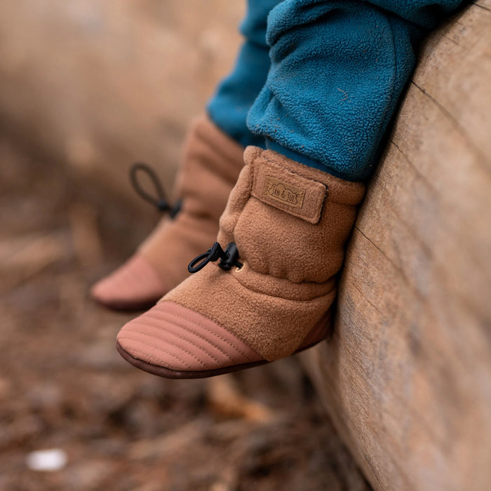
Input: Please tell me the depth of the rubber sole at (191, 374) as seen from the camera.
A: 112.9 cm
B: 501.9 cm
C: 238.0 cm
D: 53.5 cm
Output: D
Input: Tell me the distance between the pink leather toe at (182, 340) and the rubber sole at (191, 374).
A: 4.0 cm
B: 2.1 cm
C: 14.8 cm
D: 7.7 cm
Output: B
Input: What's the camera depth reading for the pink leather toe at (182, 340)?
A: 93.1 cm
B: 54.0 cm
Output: B
